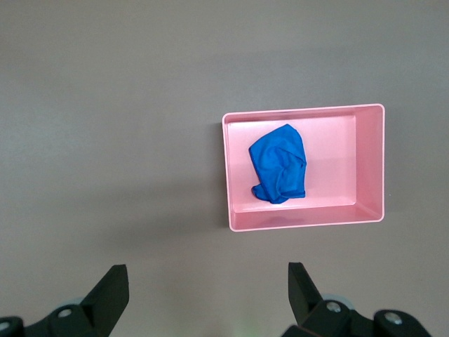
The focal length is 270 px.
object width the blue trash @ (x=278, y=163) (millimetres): 116
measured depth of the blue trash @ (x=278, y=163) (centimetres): 61.9
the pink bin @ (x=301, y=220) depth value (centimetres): 59.2
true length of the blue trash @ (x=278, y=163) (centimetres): 16.8
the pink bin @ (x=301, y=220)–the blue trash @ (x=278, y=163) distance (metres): 0.135
